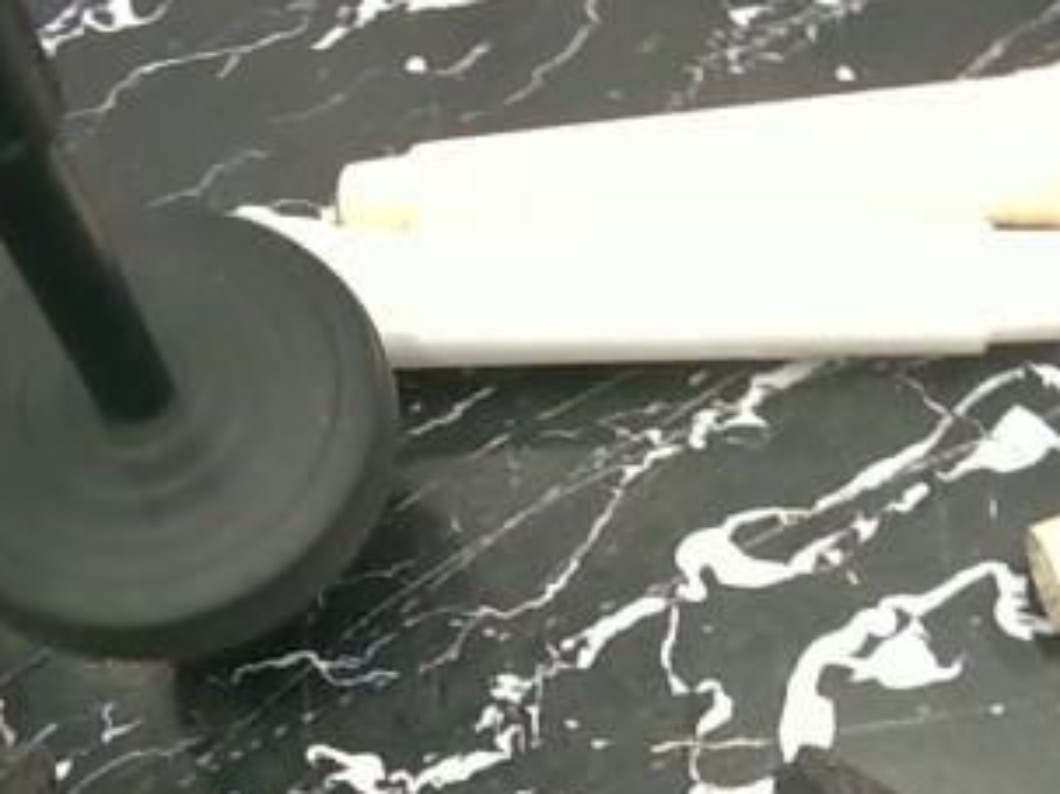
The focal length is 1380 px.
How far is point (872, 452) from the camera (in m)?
0.334
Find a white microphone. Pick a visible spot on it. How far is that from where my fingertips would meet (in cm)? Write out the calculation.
Where the fingertips would meet: pixel (407, 780), depth: about 14.9 cm
White microphone: pixel (788, 288), depth: about 32.8 cm
Ahead = object depth - fingertip depth = 32.8 - 14.9 = 17.9 cm
Right of the fingertips: about 8.9 cm
Down from the fingertips: about -9.4 cm
Distance = sqrt(ahead^2 + right^2 + down^2) = sqrt(17.9^2 + 8.9^2 + (-9.4)^2) = 22.1 cm
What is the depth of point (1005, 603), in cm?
31.3
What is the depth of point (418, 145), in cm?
36.9
